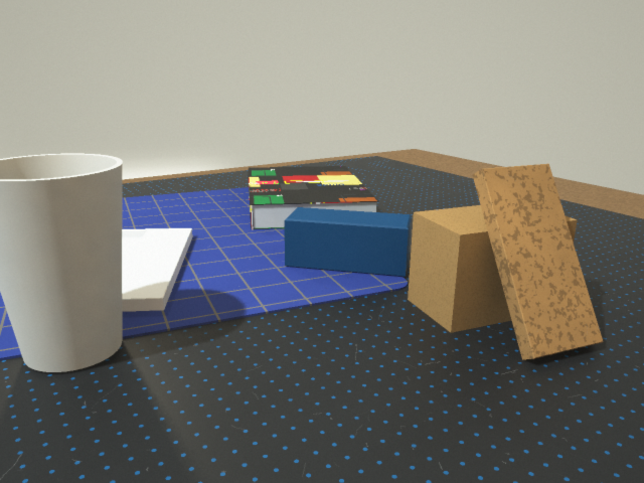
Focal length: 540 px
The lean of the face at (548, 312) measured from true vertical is 33°.
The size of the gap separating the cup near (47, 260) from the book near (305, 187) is 21.7 cm.
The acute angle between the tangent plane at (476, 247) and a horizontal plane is 90°.
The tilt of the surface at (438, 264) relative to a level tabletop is 90°.
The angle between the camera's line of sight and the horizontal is 19°.
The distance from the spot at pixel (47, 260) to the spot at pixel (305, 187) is 36.6 cm.
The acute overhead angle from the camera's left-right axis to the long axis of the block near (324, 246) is 12°.
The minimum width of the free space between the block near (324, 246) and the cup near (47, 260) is 14.6 cm.
